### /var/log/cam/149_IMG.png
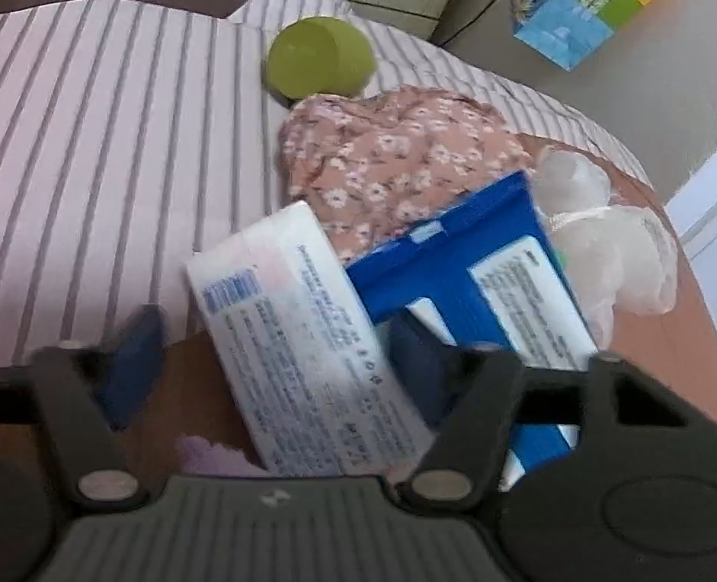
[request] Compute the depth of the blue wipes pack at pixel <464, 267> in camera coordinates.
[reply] Roughly 163 mm.
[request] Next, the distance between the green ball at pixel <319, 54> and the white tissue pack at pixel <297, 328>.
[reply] Close to 125 mm.
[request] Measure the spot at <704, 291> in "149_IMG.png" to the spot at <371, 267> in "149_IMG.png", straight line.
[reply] My estimate is 809 mm.
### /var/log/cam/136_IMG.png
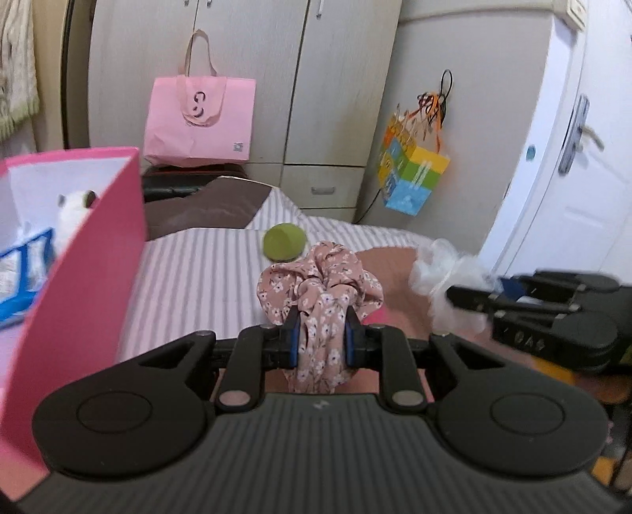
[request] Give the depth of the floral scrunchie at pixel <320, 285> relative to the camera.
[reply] The camera is 152 mm from the floral scrunchie at pixel <320, 285>.
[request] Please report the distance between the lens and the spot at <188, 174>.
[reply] 755 mm from the camera.
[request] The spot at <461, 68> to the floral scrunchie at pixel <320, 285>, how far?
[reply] Looks like 782 mm.
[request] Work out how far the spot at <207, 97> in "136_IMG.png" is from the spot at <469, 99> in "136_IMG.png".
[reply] ~702 mm
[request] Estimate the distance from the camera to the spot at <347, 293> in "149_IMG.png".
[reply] 147 mm from the camera.
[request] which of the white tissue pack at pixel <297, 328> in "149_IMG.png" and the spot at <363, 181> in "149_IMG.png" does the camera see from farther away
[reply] The spot at <363, 181> in "149_IMG.png" is the farther one.
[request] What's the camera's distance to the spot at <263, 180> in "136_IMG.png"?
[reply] Approximately 1010 mm.
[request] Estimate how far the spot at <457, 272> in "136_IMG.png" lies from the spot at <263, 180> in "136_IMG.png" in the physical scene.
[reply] About 883 mm apart.
